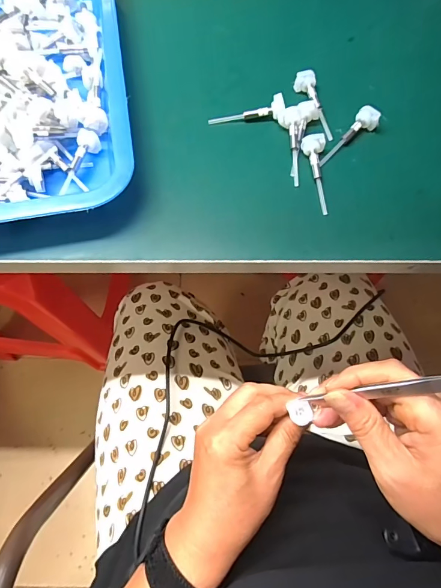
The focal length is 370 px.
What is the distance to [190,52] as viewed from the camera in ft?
1.162

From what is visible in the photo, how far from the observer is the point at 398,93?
1.075 feet

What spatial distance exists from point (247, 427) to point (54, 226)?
0.213 meters

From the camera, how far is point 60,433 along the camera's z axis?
91.1 centimetres

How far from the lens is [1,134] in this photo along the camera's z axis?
27.1 cm

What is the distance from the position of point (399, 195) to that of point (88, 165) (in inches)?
9.94

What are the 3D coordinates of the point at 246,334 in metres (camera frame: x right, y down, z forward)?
(0.072, 0.114, 1.038)

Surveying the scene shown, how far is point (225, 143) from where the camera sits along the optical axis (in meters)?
0.309

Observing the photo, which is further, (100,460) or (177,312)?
(177,312)

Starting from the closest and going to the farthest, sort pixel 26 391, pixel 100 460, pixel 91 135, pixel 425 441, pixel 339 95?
pixel 425 441 → pixel 91 135 → pixel 339 95 → pixel 100 460 → pixel 26 391

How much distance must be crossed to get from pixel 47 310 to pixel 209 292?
0.479 metres

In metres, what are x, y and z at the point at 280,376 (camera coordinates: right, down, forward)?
(0.084, 0.117, 0.520)

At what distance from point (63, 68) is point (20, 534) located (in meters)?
0.435

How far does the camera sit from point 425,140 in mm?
316

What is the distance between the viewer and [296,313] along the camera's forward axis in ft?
1.805

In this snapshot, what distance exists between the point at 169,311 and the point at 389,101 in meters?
0.362

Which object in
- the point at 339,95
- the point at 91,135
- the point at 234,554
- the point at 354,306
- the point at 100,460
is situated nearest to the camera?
the point at 234,554

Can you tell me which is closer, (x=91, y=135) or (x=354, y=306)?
(x=91, y=135)

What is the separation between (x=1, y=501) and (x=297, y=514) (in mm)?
849

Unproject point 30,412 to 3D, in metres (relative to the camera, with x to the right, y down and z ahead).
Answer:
(-0.480, 0.298, 0.930)

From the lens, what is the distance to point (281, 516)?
1.013 feet

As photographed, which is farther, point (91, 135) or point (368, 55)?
point (368, 55)

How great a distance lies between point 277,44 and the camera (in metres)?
0.350
